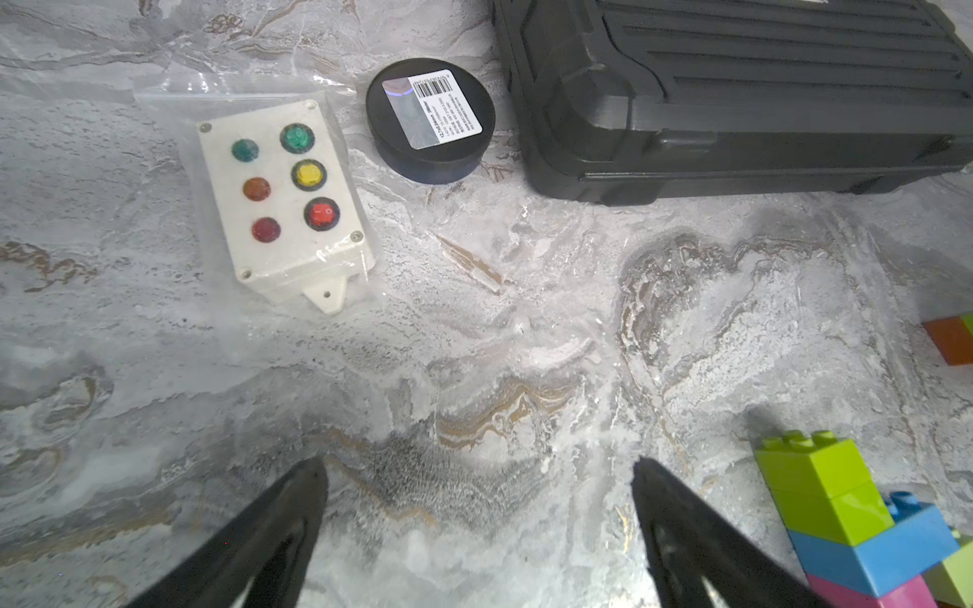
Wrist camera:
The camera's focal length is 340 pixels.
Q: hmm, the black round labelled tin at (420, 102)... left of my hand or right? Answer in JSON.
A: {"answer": "left"}
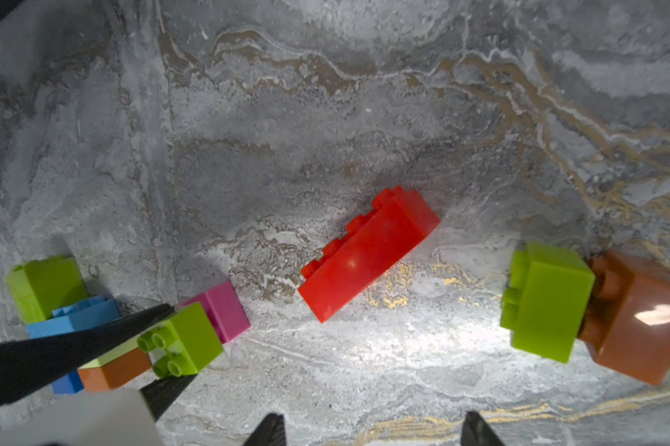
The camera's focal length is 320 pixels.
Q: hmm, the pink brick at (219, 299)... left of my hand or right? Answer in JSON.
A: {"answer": "left"}
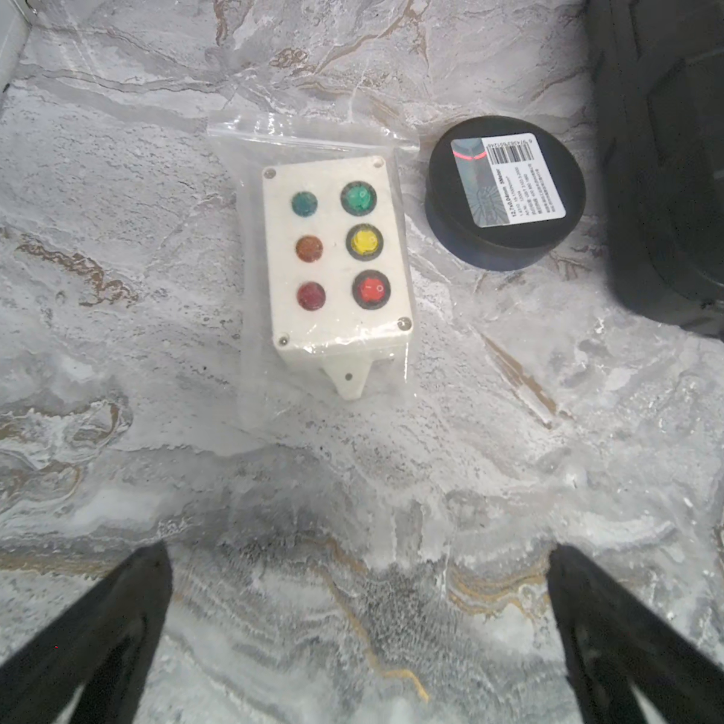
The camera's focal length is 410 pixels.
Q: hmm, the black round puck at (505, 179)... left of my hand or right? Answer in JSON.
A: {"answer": "right"}
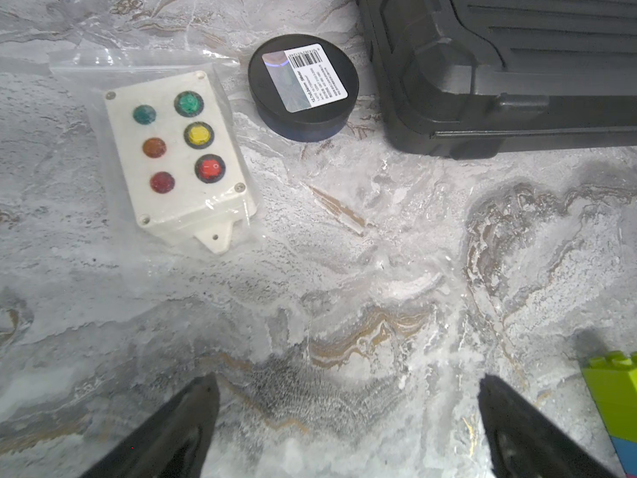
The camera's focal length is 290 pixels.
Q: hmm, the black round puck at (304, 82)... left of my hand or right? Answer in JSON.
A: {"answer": "left"}
